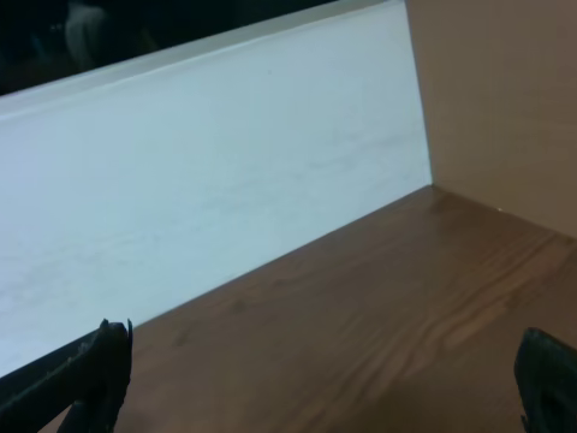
Query: Depth reading at the white wall seen at <182, 191> in centimetres?
Result: 61.2
Query: Quick one: depth of the tan board seen at <554, 108> in centimetres?
Result: 47.5
Query: The spot at pixel <388, 233> — depth in centimetres?
Result: 67.7
Query: From where this photo was taken, how far away is the spot at pixel <200, 43> in centimetres?
Result: 57.1
Query: What's the spatial distance between the white wall seen at <182, 191> and the spot at pixel <388, 233> in centimetres?
Result: 35.2
Query: How far does the camera sit from the spot at pixel <468, 46> in centimetres?
Result: 56.0
Query: Depth of the spot at pixel <500, 102> from the viewer in centimetres?
Result: 54.8
